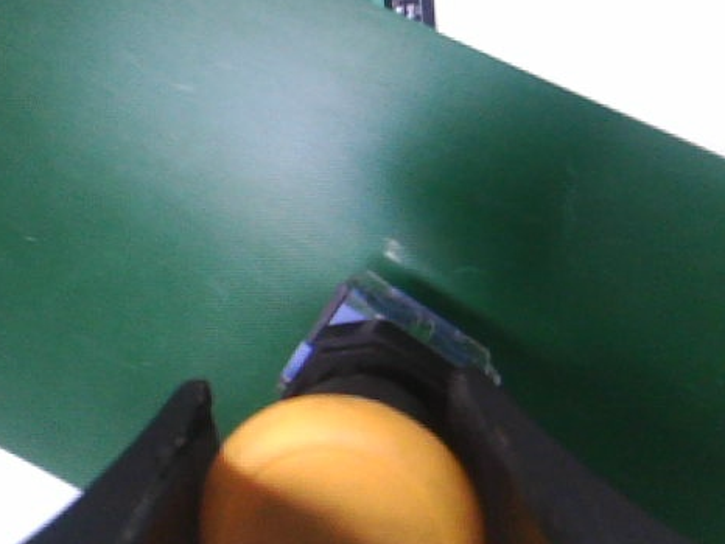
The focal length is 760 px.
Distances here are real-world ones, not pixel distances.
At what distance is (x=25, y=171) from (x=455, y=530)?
149 mm

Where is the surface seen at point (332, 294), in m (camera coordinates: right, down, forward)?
(-0.007, 0.005, 0.182)

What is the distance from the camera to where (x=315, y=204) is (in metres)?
0.182

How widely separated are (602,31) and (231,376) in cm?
15.1

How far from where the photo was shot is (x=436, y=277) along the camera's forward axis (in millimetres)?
181

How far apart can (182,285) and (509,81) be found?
0.093 metres

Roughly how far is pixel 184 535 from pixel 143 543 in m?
0.016

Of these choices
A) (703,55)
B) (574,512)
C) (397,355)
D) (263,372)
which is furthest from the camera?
(703,55)

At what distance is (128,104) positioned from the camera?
0.603 feet

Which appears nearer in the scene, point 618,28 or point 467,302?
point 467,302

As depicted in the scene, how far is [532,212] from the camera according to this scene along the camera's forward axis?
17.5 centimetres

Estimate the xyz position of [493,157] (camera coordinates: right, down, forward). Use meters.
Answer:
(0.030, -0.026, 0.174)

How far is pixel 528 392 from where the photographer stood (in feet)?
0.600

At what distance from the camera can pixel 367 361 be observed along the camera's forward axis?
121 millimetres

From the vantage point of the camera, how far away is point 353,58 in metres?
0.174

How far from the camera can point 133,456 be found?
0.300 feet

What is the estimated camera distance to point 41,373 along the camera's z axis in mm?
199

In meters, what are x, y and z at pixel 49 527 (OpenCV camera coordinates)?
(-0.031, 0.026, 0.078)

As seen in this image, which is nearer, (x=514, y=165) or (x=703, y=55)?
(x=514, y=165)

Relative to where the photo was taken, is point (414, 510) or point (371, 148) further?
point (371, 148)

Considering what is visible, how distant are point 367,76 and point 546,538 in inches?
4.87

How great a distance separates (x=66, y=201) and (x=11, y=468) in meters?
0.143

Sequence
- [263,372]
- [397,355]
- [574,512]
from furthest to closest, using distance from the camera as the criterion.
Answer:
[263,372] → [397,355] → [574,512]
